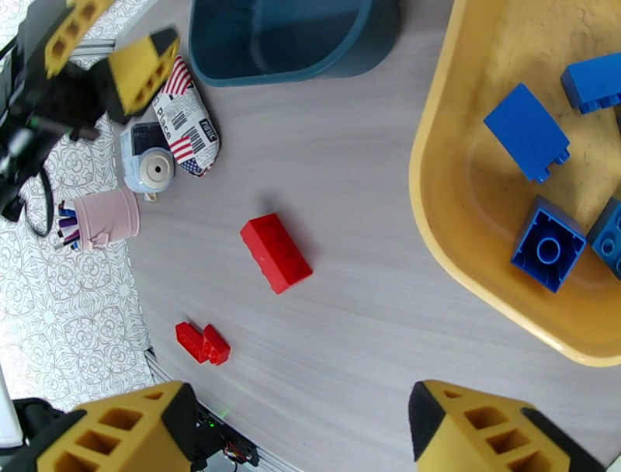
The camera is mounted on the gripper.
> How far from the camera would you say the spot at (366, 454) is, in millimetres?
Depth: 298 mm.
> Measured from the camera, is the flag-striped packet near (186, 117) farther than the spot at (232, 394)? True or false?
False.
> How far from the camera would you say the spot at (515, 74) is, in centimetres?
Somewhere near 13.9 cm.
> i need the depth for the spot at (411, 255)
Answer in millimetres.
I'd estimate 219 mm.
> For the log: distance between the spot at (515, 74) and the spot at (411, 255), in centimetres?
About 14.2 cm, straight-line.
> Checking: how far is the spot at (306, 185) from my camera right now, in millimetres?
Close to 261 mm.
